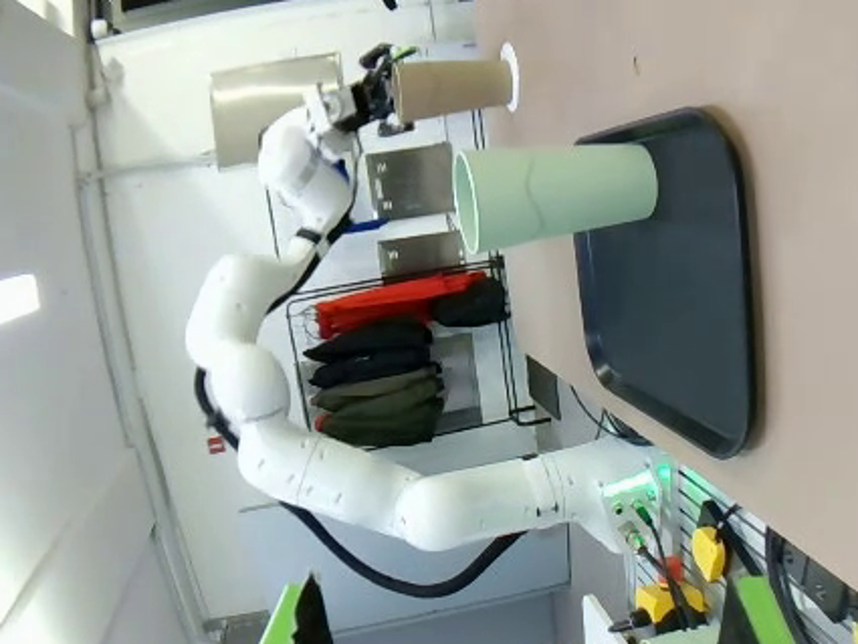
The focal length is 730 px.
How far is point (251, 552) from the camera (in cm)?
410.6
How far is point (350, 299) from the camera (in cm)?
407.0
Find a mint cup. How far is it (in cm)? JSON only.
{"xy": [521, 196], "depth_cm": 54.5}
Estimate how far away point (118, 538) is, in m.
3.439
